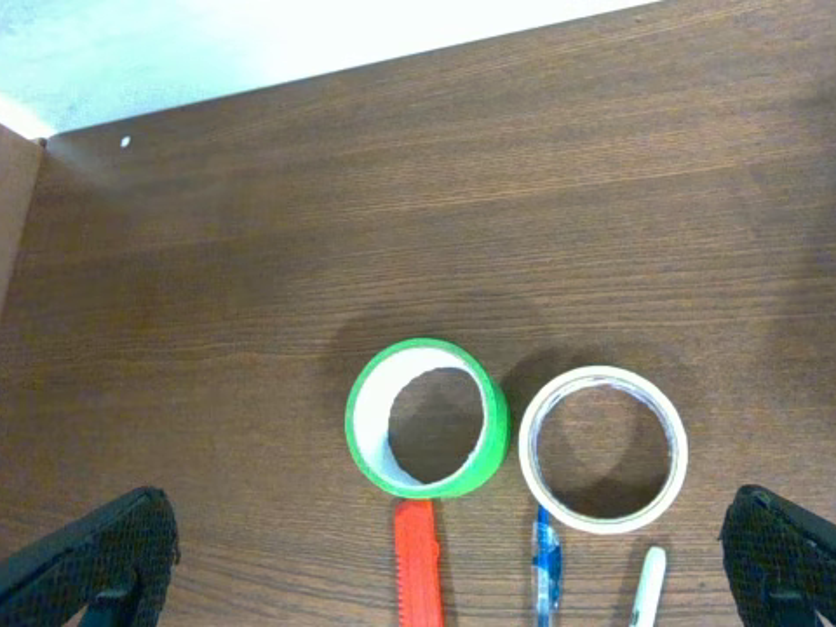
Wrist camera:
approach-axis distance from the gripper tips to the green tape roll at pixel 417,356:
23 centimeters.
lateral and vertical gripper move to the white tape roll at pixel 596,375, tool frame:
8 centimeters right / 10 centimeters down.
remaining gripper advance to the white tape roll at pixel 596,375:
21 centimeters.
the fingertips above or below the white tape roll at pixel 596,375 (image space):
Below.
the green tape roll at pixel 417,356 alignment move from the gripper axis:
2 centimeters left / 10 centimeters down.
